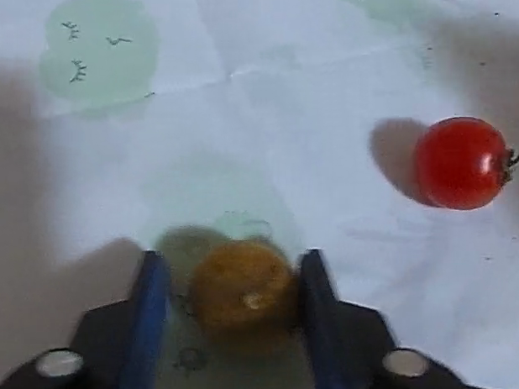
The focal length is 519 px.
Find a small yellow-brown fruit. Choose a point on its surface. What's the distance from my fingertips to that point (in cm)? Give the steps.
Where the fingertips would meet: at (233, 269), depth ≈ 13.1 cm
Small yellow-brown fruit: at (242, 296), depth ≈ 11.0 cm
Ahead = object depth - fingertip depth = 11.0 - 13.1 = -2.1 cm
Right of the fingertips ≈ 0.2 cm
Down from the fingertips ≈ 0.1 cm
Straight-line distance = √(ahead² + right² + down²) = √((-2.1)² + 0.2² + 0.1²) = 2.1 cm
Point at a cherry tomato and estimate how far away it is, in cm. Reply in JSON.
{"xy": [458, 161], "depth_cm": 13.7}
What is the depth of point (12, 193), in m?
0.14
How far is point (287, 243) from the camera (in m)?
0.14
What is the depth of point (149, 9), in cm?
19.5
